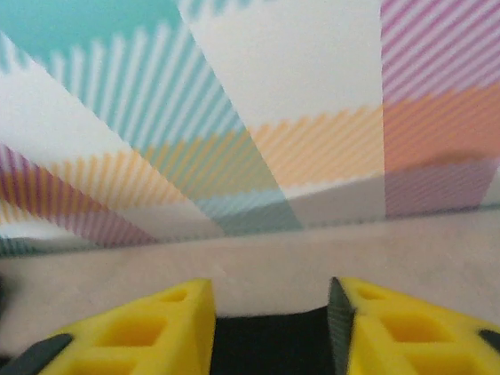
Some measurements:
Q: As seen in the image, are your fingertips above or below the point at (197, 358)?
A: above
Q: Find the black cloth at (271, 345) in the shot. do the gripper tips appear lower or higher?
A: higher
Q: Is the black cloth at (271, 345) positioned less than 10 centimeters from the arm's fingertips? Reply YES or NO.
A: NO
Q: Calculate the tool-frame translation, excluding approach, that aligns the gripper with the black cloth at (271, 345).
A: right by 0.2 centimeters, down by 20.2 centimeters
